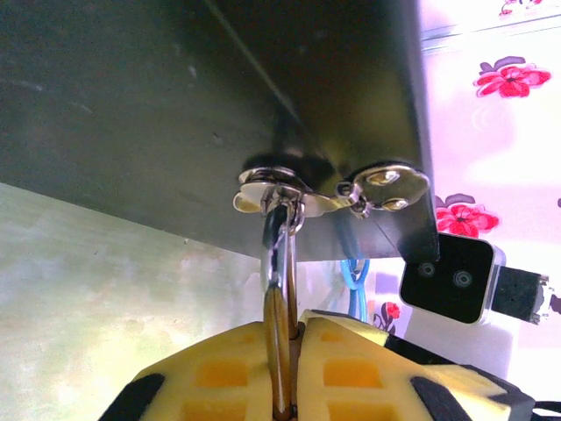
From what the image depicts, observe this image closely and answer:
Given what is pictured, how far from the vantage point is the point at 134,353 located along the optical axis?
0.13 m

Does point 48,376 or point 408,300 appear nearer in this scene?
point 48,376

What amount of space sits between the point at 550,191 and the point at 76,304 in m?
0.70

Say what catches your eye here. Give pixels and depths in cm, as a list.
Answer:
- hasp (289, 188): 6.9 cm

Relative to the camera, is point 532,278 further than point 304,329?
Yes

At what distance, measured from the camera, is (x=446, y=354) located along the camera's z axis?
0.565 feet

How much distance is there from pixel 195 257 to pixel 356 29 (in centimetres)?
14.0

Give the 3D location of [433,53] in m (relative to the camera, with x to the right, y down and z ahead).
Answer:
(0.314, -0.321, 0.702)

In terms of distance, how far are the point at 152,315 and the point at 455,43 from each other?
0.76 metres

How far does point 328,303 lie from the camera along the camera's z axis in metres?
0.35

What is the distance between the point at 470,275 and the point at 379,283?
50.5cm

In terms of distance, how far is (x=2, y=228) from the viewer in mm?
91

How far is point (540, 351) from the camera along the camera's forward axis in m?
0.54

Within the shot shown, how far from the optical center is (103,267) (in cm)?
11.9

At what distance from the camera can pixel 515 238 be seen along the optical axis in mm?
582

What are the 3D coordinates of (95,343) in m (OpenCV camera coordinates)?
(-0.063, 0.045, 0.116)

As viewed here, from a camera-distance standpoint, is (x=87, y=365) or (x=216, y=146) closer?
(x=216, y=146)

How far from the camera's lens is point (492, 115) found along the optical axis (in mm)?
636
